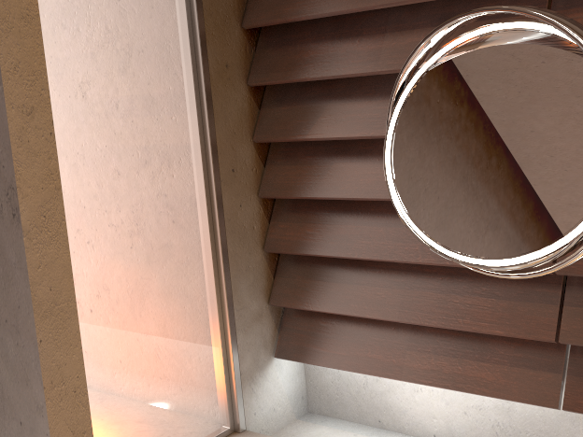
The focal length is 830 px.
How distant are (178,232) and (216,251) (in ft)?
0.60

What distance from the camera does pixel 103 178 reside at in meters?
2.31

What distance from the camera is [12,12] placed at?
145 cm

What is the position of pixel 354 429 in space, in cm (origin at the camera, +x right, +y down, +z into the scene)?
(22, 73, 292)

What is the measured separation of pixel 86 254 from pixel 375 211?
914 mm

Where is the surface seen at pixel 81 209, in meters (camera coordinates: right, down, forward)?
(-0.58, -0.02, 2.25)

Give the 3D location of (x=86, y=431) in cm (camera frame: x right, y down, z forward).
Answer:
(-40, 42, 162)

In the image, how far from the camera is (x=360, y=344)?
2.73 metres

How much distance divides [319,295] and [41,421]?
4.39 ft

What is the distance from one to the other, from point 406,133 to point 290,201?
2233 mm

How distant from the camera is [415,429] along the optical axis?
2827 millimetres

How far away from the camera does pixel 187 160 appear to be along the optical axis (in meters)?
2.58

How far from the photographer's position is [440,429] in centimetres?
277

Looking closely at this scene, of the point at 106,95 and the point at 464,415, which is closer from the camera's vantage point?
the point at 106,95

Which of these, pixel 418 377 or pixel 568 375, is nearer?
pixel 568 375

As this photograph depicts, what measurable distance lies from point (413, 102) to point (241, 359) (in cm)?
225

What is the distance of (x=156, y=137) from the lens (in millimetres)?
2467

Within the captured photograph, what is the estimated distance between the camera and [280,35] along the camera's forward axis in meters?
2.72

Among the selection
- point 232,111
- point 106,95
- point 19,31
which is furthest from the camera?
point 232,111

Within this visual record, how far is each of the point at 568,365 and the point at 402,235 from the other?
582 mm

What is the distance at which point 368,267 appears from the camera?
269 centimetres

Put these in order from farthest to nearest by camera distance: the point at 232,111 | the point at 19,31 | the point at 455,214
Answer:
the point at 232,111 → the point at 19,31 → the point at 455,214
